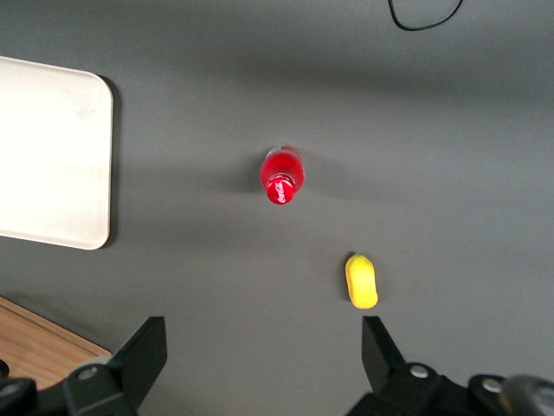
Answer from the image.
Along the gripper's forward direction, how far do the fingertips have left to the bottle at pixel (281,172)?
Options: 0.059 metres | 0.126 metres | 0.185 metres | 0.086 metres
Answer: 0.185 metres
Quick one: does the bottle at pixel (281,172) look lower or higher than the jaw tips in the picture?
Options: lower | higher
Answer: higher
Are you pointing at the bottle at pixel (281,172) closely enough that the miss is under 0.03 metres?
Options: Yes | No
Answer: No
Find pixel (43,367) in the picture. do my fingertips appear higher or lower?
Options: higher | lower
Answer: higher
